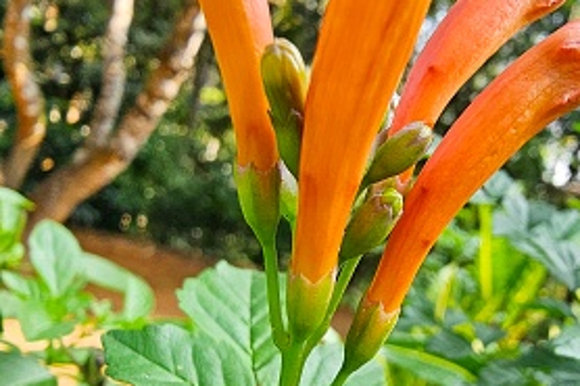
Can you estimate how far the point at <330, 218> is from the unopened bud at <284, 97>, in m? About 0.012 m.
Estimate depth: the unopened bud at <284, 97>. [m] Roughly 0.092 m.
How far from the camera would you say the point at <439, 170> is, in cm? The depth is 10.0 cm.
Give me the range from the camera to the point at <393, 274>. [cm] Its depth is about 10.1 cm.
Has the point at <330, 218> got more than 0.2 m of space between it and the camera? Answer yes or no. no
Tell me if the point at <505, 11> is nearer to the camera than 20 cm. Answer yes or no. yes
